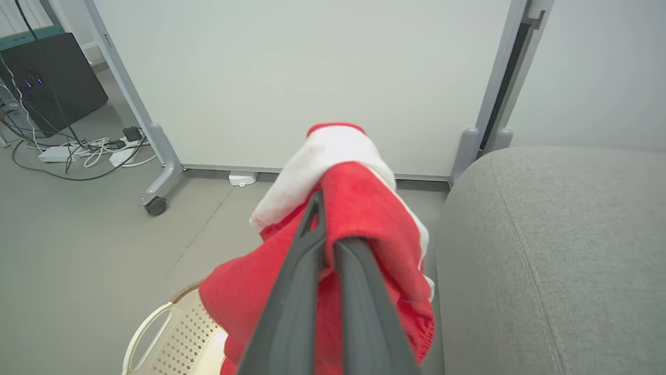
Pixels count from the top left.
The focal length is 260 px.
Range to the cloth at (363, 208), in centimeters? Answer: Roughly 7.4 cm
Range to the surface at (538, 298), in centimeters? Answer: Roughly 22.2 cm
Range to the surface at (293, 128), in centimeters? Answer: Roughly 73.4 cm
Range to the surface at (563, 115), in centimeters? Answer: Roughly 58.0 cm
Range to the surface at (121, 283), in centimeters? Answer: Roughly 63.6 cm
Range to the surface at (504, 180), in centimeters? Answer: Roughly 34.3 cm
